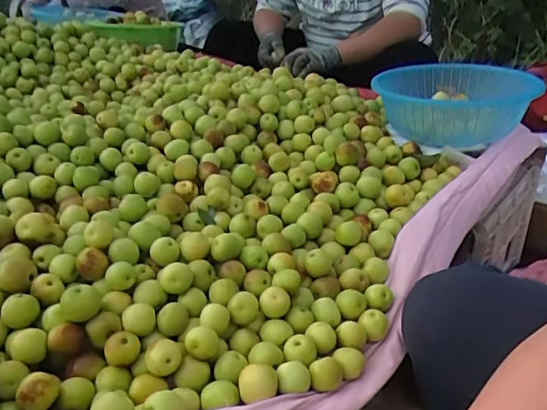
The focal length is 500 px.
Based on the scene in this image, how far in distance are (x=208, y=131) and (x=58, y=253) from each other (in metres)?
0.343

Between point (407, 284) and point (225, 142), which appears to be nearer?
point (407, 284)

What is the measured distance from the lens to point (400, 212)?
70.5 cm

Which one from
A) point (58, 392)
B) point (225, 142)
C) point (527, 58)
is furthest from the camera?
point (527, 58)

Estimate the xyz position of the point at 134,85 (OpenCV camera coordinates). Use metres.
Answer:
(-0.318, -0.274, 1.160)

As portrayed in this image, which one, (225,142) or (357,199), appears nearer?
(357,199)

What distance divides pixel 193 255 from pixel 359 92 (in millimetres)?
622

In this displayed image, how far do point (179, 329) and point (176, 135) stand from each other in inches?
15.43

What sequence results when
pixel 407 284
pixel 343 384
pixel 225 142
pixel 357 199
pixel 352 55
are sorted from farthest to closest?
pixel 352 55 > pixel 225 142 > pixel 357 199 > pixel 407 284 > pixel 343 384

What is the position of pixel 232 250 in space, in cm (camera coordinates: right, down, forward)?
(-4.8, 5.2, 58.6)

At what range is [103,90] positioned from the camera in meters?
1.162

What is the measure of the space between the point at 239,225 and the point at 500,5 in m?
2.138

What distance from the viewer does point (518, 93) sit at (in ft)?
2.730

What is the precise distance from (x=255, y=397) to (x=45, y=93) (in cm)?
88.2

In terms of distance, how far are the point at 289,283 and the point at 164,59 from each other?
0.883 metres

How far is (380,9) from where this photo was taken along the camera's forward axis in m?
1.387

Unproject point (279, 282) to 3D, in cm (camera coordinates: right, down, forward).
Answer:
(0.6, 8.4, 54.8)

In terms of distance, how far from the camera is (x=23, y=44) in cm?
117.4

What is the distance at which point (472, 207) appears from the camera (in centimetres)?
71.5

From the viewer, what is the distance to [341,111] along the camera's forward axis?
3.063 feet

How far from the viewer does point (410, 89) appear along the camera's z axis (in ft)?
3.366

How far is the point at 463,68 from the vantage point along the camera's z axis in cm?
101.2

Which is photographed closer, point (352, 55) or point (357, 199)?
point (357, 199)
